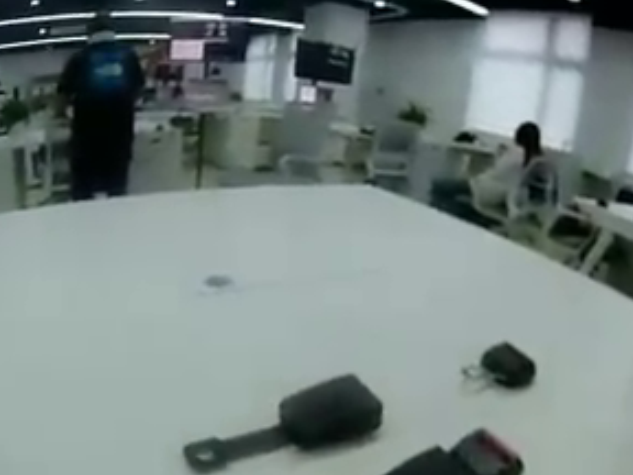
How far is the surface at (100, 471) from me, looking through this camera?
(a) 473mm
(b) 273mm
(b)
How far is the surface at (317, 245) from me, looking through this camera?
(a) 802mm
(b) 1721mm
(a)
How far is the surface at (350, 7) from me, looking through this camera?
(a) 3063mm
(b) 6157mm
(b)
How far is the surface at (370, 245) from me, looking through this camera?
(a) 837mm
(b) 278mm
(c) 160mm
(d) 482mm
(a)
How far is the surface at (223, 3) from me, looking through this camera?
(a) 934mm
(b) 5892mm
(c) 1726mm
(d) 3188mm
(b)
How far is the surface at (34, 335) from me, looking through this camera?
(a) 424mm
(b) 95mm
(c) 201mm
(a)
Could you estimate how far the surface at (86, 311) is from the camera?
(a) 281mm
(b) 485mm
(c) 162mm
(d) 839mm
(b)
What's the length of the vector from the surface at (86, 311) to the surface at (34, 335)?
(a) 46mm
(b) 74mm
(b)
